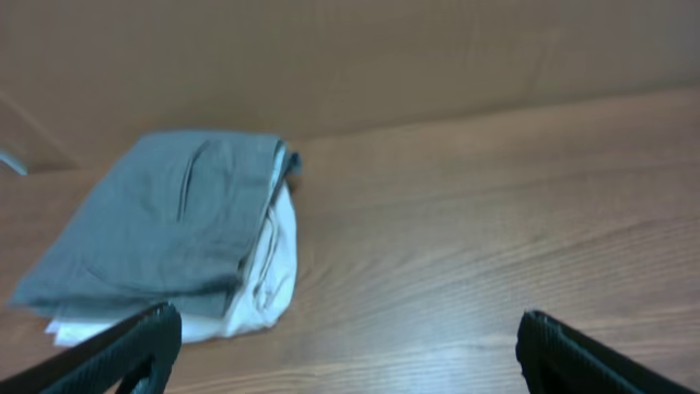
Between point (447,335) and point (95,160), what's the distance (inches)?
I'd say 25.2 inches.

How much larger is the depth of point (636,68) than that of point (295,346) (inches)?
My estimate is 7.6 inches.

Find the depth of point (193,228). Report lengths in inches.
It's roughly 16.5 inches from the lens.

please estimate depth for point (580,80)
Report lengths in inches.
The camera is 24.7 inches from point (580,80).

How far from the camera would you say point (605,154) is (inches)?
It's about 22.9 inches away.

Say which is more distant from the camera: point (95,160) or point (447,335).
Point (95,160) is the farther one.

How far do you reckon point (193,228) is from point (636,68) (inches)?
Straight line: 30.3 inches.

